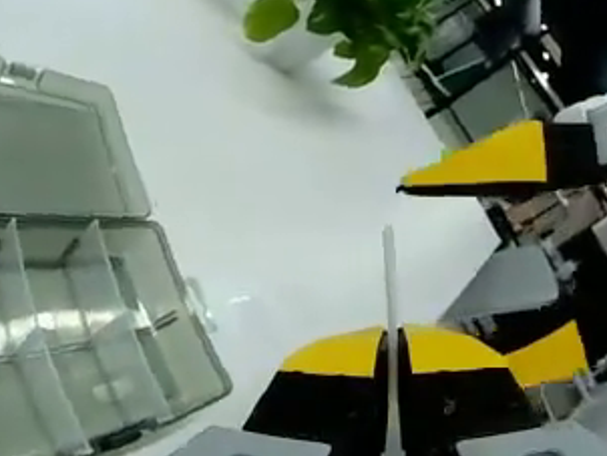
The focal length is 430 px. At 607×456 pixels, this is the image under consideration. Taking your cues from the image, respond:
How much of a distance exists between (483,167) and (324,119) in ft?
2.128

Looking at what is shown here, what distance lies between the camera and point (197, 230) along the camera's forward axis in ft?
1.193

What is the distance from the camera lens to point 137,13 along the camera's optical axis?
42.1cm

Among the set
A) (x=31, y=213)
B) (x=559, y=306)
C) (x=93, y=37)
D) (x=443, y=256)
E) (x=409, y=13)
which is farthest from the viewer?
(x=443, y=256)

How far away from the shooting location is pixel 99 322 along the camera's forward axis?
23.1 cm

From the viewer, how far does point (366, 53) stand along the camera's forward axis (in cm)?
60.4

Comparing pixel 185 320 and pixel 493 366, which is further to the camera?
pixel 185 320

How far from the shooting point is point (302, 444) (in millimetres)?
66

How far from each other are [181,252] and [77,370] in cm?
14.3

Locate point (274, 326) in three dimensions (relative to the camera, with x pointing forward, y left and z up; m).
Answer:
(0.375, 0.028, -0.089)

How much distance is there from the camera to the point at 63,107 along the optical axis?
0.865ft

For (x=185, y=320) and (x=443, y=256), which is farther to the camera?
(x=443, y=256)

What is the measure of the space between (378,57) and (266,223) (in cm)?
34.0

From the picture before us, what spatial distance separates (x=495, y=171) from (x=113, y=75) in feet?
1.170

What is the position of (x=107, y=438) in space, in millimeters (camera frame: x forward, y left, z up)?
(169, 96, -103)

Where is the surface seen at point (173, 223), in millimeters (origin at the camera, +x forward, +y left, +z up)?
(343, 108, 0)

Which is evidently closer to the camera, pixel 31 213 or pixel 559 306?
pixel 559 306

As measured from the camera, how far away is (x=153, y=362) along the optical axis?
26.1 cm

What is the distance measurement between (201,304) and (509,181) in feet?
0.679

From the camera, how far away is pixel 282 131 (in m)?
0.586

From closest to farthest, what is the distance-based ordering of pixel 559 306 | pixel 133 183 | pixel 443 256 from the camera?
pixel 559 306 → pixel 133 183 → pixel 443 256

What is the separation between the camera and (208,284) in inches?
13.43

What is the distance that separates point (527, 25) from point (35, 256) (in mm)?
2146
